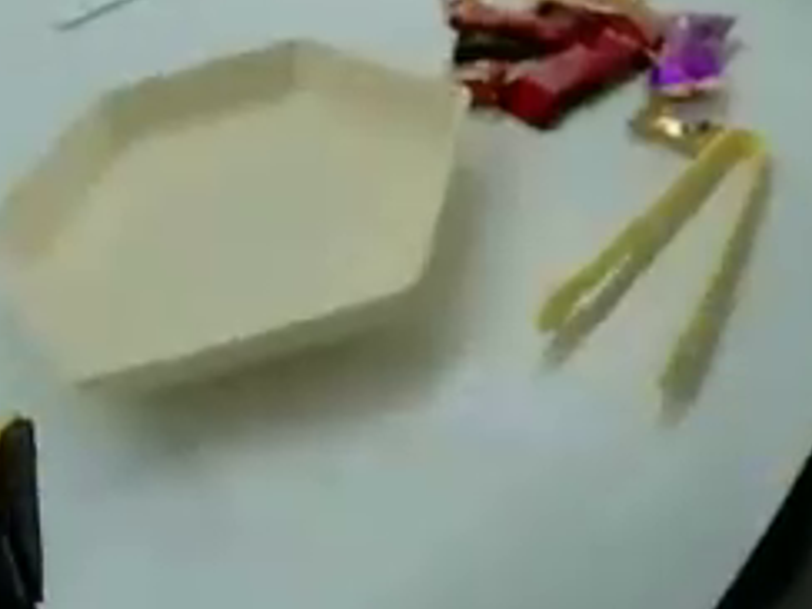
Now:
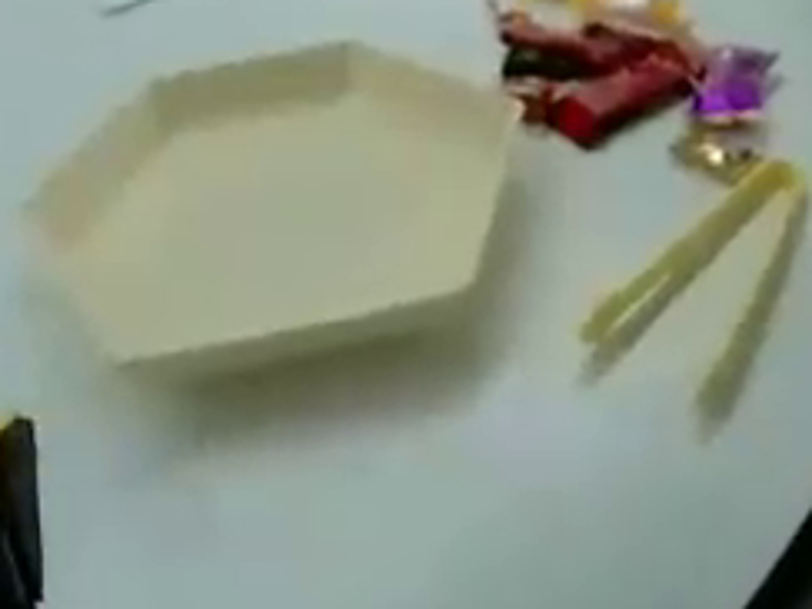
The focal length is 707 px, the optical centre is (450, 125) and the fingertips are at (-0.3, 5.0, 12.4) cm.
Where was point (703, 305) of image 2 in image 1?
[665, 284]
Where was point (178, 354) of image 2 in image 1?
[142, 367]
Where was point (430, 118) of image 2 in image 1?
[377, 111]
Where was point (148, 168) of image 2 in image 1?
[108, 176]
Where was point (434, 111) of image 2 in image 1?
[379, 105]
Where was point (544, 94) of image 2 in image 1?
[495, 78]
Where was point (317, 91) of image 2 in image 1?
[267, 92]
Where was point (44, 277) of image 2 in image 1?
[7, 294]
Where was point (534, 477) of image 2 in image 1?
[497, 472]
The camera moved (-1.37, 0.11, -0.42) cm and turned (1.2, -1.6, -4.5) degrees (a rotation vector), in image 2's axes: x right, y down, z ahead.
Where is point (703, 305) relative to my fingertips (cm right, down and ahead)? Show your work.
In image 1: (665, 284)
Lens distortion: too large to triangulate
Depth by eye: about 24.8 cm
Right of the camera: about 9.5 cm
Down from the camera: about 6.8 cm
Offset = (right, down, depth) - fingertips = (9.5, 6.8, 24.8) - (-0.3, 5.0, 12.4) = (9.8, 1.8, 12.4) cm
Between the fingers? no
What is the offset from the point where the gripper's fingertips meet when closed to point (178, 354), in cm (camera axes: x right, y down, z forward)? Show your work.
In image 1: (142, 367)
Lens distortion: too large to triangulate
Depth by eye: about 20.0 cm
Right of the camera: about -8.5 cm
Down from the camera: about 7.1 cm
Offset = (right, down, depth) - fingertips = (-8.5, 7.1, 20.0) - (-0.3, 5.0, 12.4) = (-8.2, 2.1, 7.6) cm
Between the fingers? no
